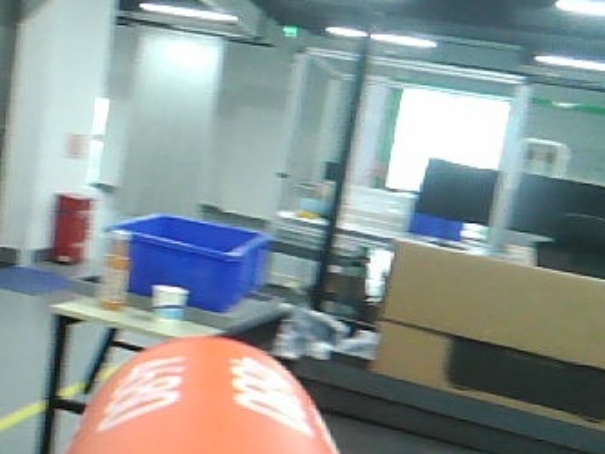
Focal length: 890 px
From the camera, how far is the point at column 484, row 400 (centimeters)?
It's roughly 124.2 centimeters from the lens.

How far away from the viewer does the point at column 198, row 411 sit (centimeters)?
It's 10.4 centimeters away.

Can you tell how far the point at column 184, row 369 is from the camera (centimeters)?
The point at column 184, row 369 sits about 12.3 centimeters away.

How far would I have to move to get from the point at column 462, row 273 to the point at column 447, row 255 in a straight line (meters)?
Looks like 0.035 meters.

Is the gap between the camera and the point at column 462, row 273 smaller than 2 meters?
Yes

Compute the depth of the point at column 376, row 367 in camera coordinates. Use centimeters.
About 143.0 centimeters from the camera.

